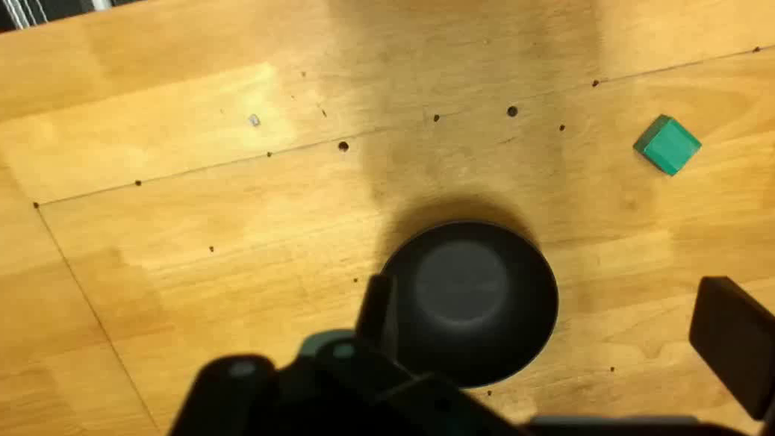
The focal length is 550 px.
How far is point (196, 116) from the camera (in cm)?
44.2
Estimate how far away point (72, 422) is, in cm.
54.0
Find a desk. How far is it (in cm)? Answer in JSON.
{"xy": [156, 299], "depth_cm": 49.7}
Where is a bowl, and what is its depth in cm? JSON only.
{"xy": [472, 302], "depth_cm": 50.3}
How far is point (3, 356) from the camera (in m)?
0.51
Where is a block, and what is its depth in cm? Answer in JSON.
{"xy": [667, 145], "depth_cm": 44.8}
